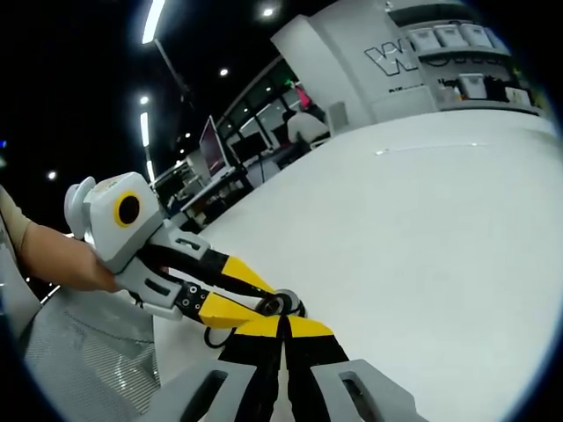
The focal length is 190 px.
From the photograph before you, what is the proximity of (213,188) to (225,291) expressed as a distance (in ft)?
1.779

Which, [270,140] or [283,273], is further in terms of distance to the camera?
[270,140]

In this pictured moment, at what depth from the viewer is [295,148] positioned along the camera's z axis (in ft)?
6.889

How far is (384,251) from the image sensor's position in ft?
0.500

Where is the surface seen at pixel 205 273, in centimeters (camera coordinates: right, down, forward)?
(-6.8, 4.4, 14.5)

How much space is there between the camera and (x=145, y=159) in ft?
10.628

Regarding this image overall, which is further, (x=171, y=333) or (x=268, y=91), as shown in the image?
(x=268, y=91)

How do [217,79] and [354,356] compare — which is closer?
[354,356]

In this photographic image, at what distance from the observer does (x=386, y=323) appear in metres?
0.096

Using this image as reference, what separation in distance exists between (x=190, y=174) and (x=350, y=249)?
496.9 cm

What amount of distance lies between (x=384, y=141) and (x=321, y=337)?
1.824 ft

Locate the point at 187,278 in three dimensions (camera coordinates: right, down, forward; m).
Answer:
(-0.188, 0.109, 0.316)

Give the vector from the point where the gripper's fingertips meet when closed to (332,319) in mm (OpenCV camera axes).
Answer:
(32, 11, -3)

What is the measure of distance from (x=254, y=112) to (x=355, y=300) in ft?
14.375

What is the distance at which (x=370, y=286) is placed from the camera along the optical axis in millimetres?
130

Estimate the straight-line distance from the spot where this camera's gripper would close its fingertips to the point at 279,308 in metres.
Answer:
0.011

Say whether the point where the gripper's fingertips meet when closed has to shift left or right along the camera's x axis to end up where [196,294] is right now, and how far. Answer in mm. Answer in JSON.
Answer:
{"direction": "left", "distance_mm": 68}

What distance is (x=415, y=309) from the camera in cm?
9.2

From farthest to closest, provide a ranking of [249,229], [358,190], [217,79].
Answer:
[217,79] > [249,229] > [358,190]

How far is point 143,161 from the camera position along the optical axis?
127.63 inches

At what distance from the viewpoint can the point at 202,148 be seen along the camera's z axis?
858mm

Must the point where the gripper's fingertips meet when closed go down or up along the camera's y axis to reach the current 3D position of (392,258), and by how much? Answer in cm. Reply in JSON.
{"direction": "up", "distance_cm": 3.1}

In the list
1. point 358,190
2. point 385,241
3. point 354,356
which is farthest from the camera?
point 358,190

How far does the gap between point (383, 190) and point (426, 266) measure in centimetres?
15.6

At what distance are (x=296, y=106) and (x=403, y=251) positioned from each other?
146.02 inches

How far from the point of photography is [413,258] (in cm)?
12.6

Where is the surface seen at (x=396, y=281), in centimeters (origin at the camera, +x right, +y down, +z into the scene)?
(8.6, 4.6, 11.9)
